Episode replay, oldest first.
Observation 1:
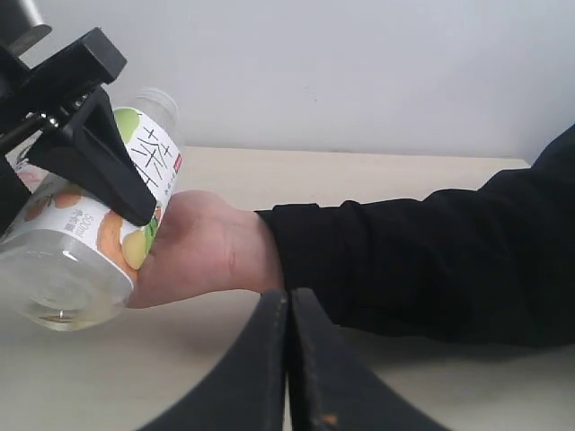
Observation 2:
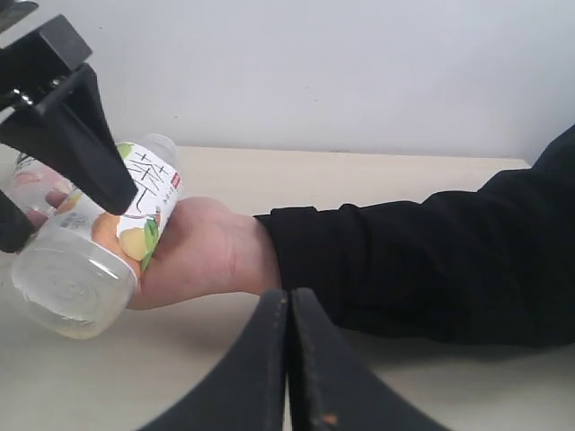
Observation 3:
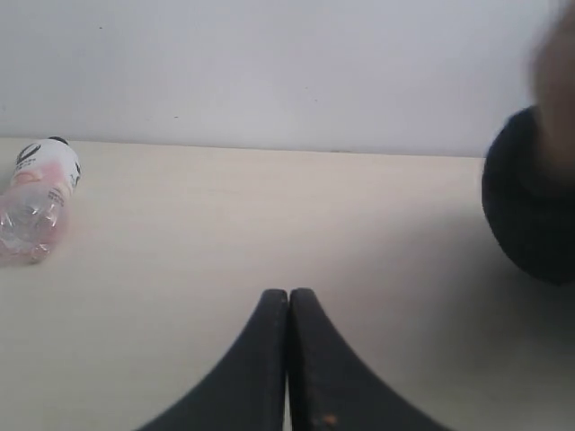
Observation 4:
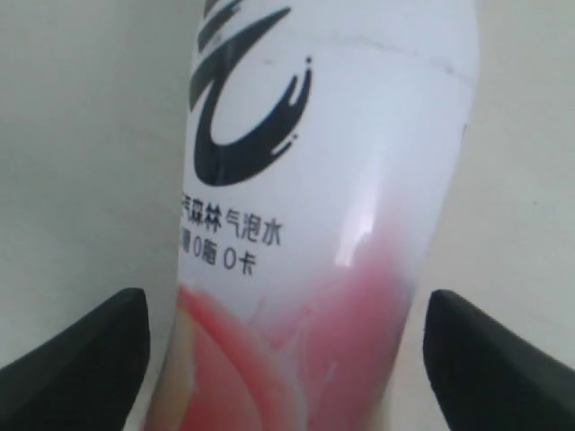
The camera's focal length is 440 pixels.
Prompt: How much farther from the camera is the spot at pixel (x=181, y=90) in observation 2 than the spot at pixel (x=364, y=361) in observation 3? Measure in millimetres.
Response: 277

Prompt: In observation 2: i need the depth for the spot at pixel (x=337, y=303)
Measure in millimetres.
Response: 286

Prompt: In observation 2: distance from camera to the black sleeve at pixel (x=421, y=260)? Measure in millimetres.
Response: 286

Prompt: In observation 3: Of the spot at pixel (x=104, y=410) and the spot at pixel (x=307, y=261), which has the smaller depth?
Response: spot at pixel (x=104, y=410)

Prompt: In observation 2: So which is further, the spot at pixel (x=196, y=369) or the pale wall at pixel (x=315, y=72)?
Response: pale wall at pixel (x=315, y=72)

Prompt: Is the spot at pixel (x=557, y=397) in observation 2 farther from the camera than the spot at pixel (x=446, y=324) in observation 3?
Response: nope

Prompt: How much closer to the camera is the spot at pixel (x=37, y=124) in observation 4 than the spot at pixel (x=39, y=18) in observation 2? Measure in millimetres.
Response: 398

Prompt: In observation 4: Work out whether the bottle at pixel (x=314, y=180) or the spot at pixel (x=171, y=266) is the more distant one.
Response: spot at pixel (x=171, y=266)

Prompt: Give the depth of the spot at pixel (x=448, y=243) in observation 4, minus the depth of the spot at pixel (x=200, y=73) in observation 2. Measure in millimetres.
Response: -464

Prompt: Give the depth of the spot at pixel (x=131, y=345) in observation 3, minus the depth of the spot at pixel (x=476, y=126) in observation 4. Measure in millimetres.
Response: 198

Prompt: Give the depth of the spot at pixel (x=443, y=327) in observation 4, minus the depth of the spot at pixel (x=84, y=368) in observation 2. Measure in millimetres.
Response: -212

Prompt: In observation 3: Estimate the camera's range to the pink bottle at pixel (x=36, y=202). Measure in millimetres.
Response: 409

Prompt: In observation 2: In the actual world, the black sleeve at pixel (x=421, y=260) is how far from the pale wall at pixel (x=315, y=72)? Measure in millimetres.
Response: 395

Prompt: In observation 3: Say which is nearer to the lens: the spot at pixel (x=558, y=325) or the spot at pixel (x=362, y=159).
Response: spot at pixel (x=558, y=325)

